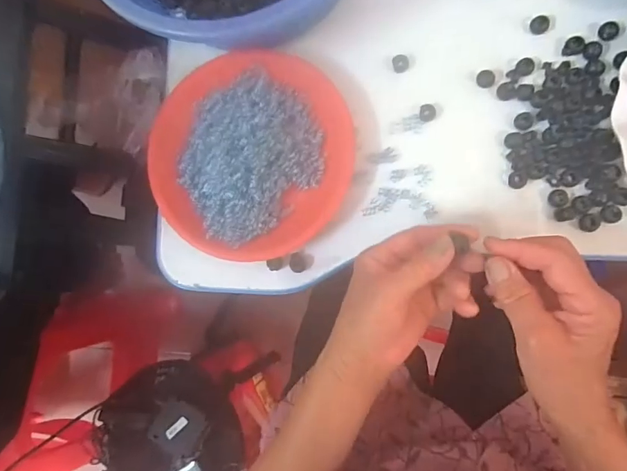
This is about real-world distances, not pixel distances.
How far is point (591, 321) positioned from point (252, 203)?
276mm

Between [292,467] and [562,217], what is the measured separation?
308 millimetres

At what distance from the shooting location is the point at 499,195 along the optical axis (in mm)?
392

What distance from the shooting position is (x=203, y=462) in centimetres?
70.1

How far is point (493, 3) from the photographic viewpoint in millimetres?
402

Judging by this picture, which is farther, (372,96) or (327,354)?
(372,96)

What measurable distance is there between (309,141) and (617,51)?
279 mm

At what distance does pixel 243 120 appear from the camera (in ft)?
1.32

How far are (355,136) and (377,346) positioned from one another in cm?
19.7

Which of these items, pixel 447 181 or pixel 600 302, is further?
pixel 447 181

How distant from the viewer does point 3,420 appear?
0.61 metres

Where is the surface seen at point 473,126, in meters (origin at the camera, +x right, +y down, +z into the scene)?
(0.145, -0.099, 0.398)

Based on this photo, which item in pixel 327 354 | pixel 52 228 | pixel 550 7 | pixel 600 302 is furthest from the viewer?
pixel 52 228

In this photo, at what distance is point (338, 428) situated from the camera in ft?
1.15

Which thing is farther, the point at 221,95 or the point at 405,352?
the point at 221,95

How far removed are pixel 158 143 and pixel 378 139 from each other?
0.21 metres

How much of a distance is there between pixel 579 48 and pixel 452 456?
0.37m

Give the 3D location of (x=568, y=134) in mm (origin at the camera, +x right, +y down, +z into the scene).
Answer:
(218, -87, 375)

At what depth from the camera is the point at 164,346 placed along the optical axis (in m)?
1.03

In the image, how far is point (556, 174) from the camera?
381mm

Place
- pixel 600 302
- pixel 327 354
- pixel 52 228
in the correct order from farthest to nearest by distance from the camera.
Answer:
1. pixel 52 228
2. pixel 327 354
3. pixel 600 302

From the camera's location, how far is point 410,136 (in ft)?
1.34

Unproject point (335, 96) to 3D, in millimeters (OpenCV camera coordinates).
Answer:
(21, -133, 419)
